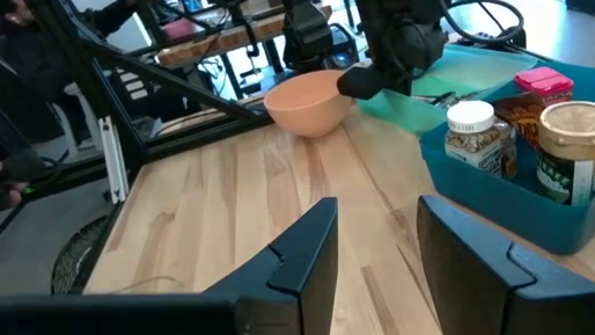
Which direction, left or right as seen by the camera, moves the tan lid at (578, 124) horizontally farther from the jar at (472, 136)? right
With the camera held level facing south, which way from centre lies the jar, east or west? west
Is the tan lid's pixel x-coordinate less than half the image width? no
